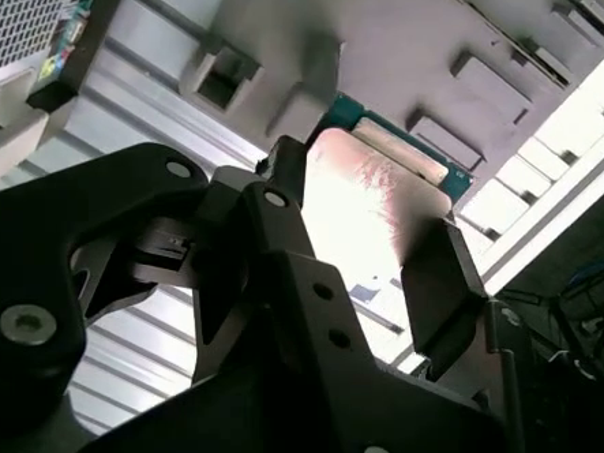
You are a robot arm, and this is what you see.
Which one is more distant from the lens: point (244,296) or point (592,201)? point (592,201)
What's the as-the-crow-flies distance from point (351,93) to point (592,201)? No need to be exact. 20cm
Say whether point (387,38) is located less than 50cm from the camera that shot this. yes
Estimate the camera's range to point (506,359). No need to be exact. 10cm
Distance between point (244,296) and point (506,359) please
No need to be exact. 5cm
